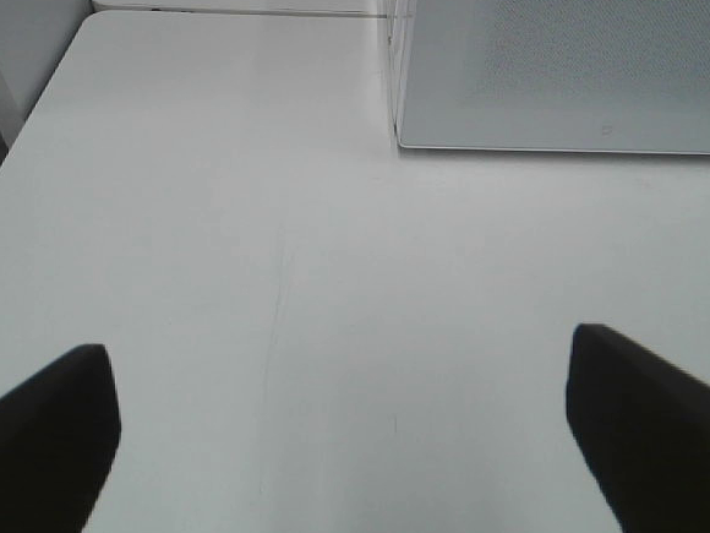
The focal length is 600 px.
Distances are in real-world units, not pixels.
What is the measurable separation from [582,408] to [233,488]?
0.941 ft

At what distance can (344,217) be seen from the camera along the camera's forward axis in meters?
0.499

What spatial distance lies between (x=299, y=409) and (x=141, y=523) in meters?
0.108

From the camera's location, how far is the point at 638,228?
1.622 ft

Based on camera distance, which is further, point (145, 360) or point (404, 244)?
point (404, 244)

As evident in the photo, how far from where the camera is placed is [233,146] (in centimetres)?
55.1

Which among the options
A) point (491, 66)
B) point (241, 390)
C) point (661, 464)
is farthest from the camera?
point (491, 66)

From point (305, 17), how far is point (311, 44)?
5.8 cm

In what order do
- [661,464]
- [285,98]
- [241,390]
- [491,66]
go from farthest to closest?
1. [285,98]
2. [491,66]
3. [241,390]
4. [661,464]

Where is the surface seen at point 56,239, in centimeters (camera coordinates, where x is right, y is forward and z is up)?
(-23.5, 47.6, 2.1)

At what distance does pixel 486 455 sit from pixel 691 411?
1.009ft

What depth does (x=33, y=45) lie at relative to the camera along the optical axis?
588 millimetres

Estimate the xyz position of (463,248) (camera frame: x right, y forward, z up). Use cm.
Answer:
(8.6, 48.1, 1.5)

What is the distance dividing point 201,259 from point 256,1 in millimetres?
401

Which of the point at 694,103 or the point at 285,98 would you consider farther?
the point at 285,98

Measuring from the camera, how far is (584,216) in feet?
1.648

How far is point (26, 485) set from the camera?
91 millimetres

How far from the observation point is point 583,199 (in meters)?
0.514

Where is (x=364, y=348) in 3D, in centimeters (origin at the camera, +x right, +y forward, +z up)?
(0.6, 42.2, -5.7)

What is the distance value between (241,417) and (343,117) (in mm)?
314

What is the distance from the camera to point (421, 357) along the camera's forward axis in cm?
41.9

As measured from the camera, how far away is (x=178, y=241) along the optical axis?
478mm

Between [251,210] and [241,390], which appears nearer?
[241,390]
